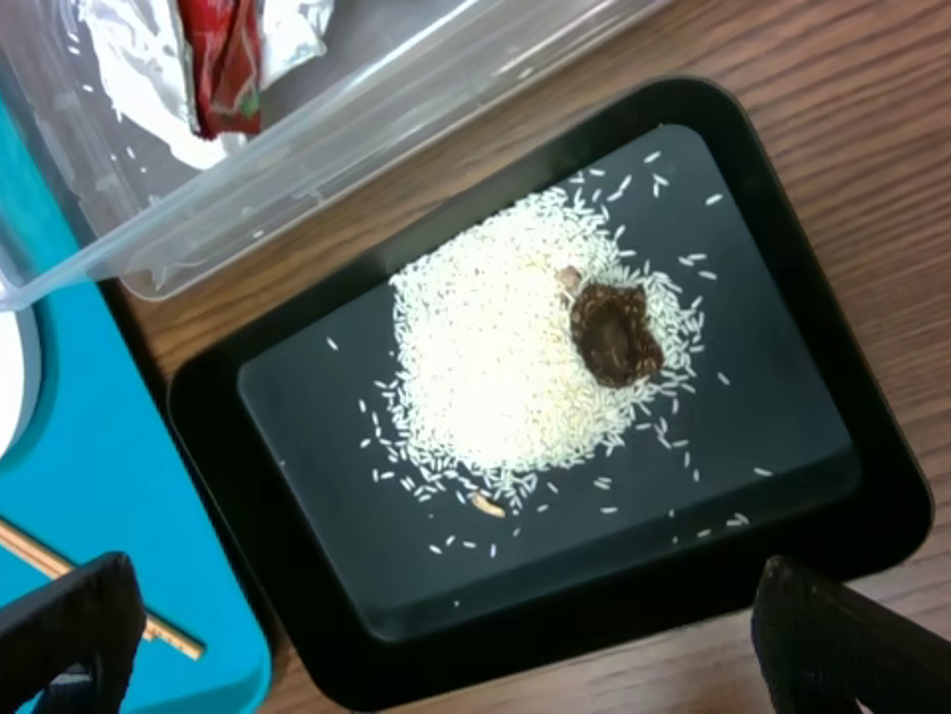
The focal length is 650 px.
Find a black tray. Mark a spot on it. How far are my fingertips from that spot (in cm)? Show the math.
Where the fingertips would meet: pixel (442, 591), depth ≈ 9.5 cm
Black tray: pixel (413, 623), depth ≈ 33.2 cm
Forward = object depth - fingertip depth = 33.2 - 9.5 = 23.7 cm
Right of the fingertips ≈ -1.6 cm
Down from the fingertips ≈ 10.4 cm
Distance = √(forward² + right² + down²) = √(23.7² + (-1.6)² + 10.4²) = 25.9 cm
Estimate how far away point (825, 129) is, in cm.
23.4
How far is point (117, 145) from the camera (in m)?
0.32
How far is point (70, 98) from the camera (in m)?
0.32
